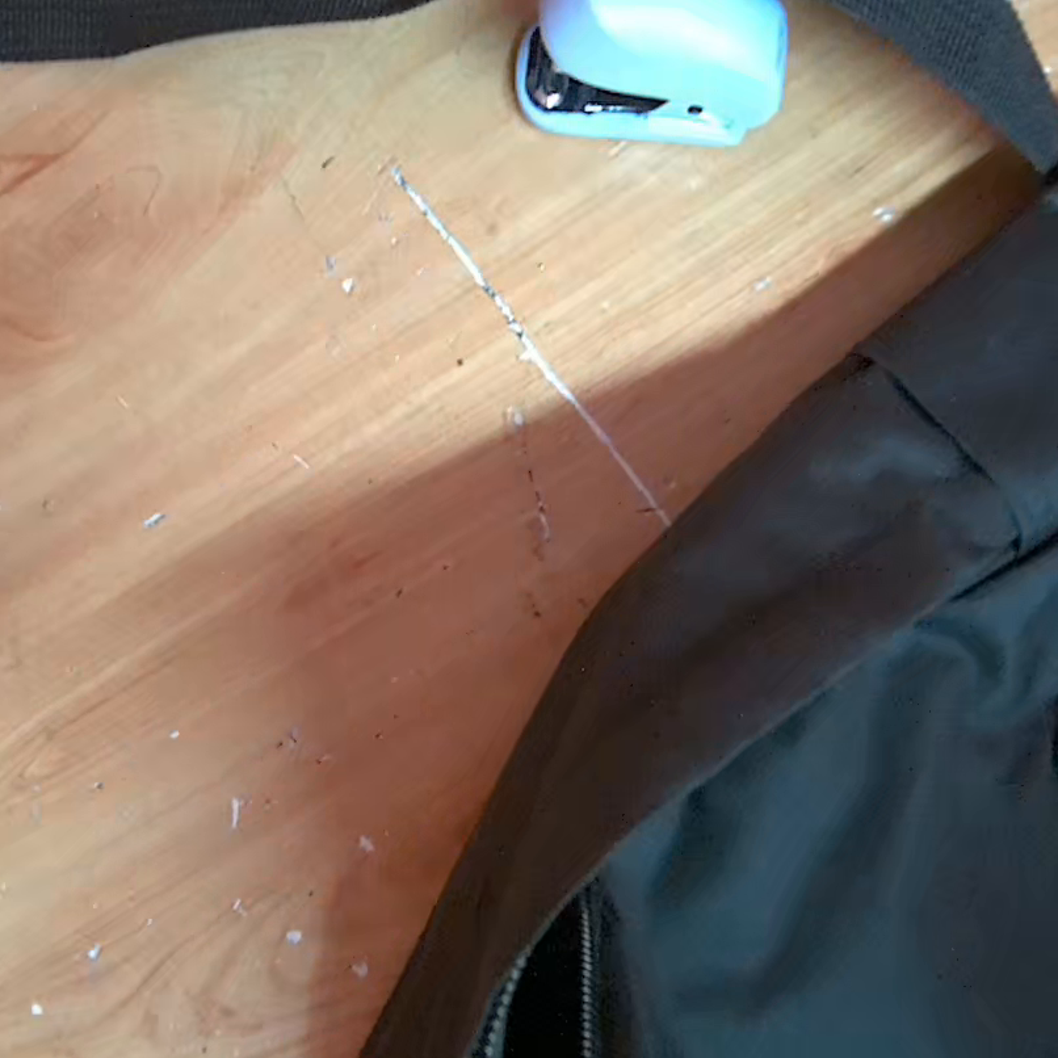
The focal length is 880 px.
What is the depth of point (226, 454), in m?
0.22
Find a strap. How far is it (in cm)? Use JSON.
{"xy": [16, 0], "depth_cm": 21.9}
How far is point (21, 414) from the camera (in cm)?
21.9
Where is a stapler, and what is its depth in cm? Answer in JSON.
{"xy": [654, 42], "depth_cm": 19.5}
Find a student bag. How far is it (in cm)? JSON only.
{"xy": [1040, 884], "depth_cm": 21.6}
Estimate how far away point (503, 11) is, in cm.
22.7
